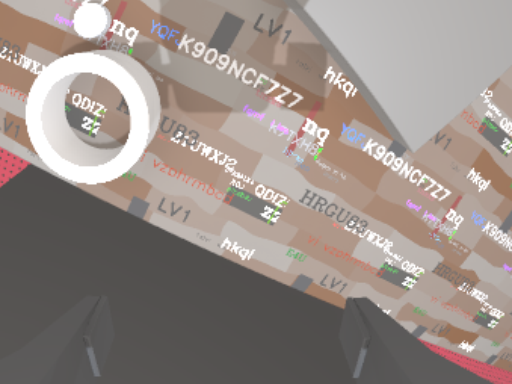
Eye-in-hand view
left/right shift for the roll of tape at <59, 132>: 14.5 cm left
left/right shift for the box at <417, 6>: 14.1 cm right
left/right shift for the spot at <68, 129>: 14.4 cm left
left/right shift for the cap: 11.0 cm left
left/right shift for the spot at <494, 141>: 27.2 cm right
